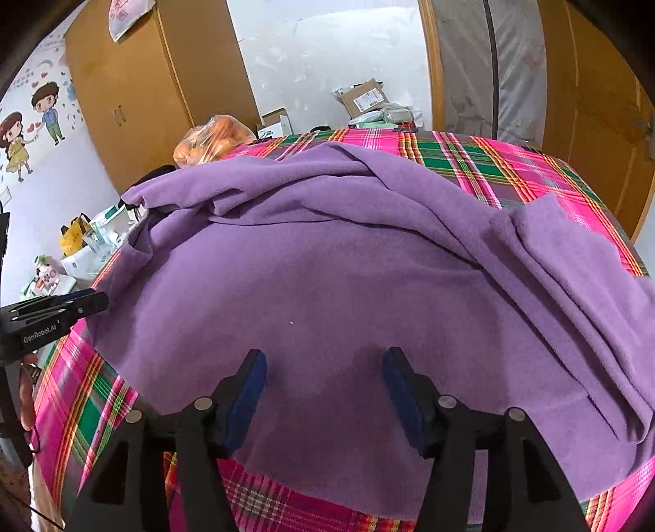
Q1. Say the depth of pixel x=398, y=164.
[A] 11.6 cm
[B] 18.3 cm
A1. [B] 18.3 cm

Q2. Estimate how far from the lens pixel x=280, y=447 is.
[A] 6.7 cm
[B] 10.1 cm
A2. [B] 10.1 cm

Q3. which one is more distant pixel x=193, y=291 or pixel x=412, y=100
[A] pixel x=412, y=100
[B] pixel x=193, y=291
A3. [A] pixel x=412, y=100

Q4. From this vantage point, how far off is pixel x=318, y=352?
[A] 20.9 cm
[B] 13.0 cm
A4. [B] 13.0 cm

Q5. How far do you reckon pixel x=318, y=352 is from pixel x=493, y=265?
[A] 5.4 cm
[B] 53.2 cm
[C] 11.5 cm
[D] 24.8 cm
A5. [C] 11.5 cm

